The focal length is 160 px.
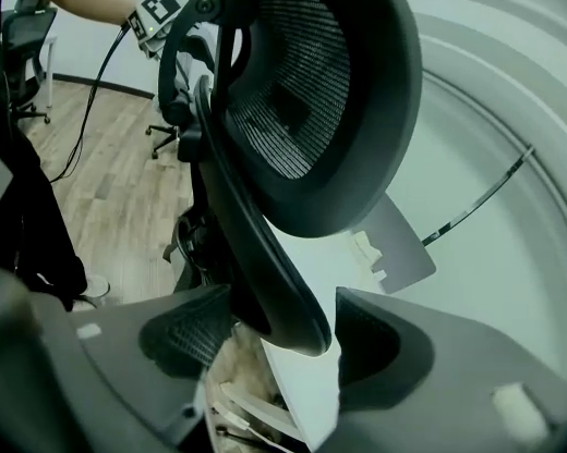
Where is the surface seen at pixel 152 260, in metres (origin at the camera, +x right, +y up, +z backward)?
(-0.749, -0.210, -0.800)

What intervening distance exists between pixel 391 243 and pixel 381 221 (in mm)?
99

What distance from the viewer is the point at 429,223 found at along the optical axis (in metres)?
0.695

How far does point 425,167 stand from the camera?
2.254 ft

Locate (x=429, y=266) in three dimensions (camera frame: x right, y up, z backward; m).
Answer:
(0.536, -0.159, -0.490)

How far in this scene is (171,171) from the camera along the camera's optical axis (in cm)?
116.0

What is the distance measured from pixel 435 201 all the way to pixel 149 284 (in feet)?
5.151

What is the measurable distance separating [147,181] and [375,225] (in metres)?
1.470

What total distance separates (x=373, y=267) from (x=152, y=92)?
288.2 centimetres

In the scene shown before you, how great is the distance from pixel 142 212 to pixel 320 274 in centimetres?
111.6

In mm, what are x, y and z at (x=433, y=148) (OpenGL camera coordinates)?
(812, 403, -644)

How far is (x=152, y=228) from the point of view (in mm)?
881

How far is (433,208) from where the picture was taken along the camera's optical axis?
675mm

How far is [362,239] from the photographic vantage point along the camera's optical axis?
654 millimetres

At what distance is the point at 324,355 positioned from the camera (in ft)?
1.085

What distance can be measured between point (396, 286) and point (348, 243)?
27.1 cm

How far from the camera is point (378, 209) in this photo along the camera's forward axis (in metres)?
0.638

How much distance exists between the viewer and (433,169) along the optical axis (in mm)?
657
